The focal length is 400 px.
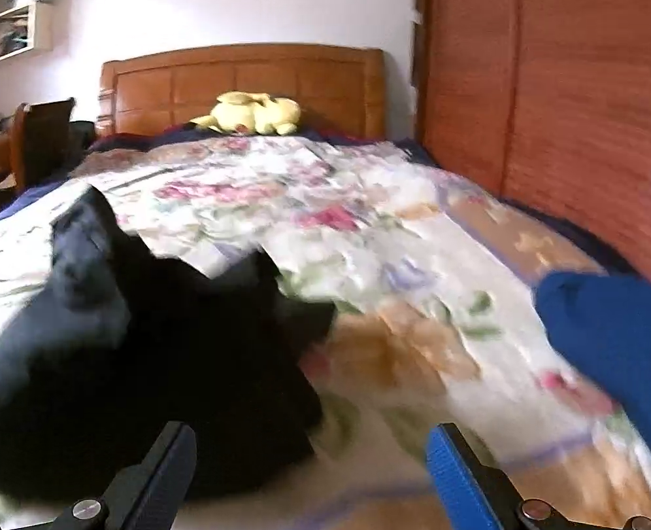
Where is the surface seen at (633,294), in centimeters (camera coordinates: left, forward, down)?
(-35.5, 36.6, 1.8)

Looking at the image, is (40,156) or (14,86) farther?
(14,86)

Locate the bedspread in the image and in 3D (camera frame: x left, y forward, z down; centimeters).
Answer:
[378,246], at (-9.0, 68.2, -3.2)

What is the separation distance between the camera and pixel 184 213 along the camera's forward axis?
0.905 metres

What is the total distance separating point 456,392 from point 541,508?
0.316 m

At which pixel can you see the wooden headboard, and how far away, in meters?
(243, 80), 1.857 meters

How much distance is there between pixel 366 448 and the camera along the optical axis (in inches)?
11.80

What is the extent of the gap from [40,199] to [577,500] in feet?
5.384

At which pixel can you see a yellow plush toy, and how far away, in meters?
[255, 113], 1.732 meters

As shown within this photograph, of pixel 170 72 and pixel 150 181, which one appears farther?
pixel 170 72

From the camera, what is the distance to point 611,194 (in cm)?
64.1

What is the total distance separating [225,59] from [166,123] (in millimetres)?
441

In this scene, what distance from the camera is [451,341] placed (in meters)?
0.436

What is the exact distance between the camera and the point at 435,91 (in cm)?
151.6

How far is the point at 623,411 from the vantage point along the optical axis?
31.3 cm

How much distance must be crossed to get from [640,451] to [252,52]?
2.112 meters

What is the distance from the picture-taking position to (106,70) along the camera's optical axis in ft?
5.783

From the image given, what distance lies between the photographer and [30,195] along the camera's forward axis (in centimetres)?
127.1

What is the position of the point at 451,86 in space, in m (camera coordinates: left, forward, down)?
(-0.470, 1.358, -0.682)

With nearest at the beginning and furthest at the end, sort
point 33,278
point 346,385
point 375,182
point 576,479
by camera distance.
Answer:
1. point 576,479
2. point 346,385
3. point 33,278
4. point 375,182
